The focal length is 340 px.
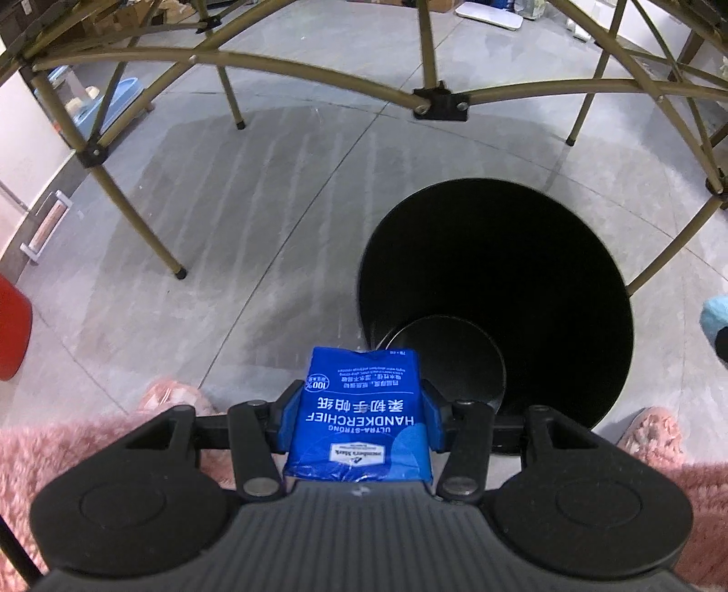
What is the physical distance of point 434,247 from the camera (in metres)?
0.324

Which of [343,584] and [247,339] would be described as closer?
[343,584]

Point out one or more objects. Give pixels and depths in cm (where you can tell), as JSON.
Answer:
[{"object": "blue handkerchief tissue pack", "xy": [360, 419], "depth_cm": 11.9}, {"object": "black trash bin", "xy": [564, 255], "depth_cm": 27.0}, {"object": "toy", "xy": [715, 314]}]

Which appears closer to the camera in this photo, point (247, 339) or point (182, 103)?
point (247, 339)

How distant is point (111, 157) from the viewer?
74.1 cm

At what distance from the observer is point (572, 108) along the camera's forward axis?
0.737m

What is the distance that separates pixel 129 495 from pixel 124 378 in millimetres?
576

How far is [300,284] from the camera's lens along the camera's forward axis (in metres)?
0.531

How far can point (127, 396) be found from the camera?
0.464m

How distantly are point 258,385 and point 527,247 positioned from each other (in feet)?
1.292

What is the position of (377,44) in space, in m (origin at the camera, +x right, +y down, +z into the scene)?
(0.045, -0.871, 0.894)

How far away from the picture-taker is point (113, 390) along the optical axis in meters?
0.467

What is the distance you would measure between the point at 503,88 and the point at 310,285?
394 millimetres

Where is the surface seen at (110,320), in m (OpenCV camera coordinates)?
(-0.488, 0.030, 0.522)

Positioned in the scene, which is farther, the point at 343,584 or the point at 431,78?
the point at 431,78

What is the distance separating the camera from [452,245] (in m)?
0.329

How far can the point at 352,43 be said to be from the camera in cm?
90.7

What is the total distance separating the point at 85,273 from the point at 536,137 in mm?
1092
